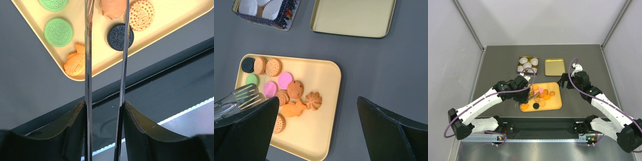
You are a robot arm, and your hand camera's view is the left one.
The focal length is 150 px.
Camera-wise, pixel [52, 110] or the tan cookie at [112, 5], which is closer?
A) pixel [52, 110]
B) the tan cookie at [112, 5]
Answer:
B
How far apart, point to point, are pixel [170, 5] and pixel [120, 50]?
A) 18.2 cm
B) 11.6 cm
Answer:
B
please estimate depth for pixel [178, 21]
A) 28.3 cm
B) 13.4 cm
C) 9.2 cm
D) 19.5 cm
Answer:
A
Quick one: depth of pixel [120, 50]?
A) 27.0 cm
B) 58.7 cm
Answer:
A
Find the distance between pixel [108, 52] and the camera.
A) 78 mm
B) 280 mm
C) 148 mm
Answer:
B
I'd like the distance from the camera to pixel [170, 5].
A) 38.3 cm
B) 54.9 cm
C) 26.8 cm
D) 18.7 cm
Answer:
C
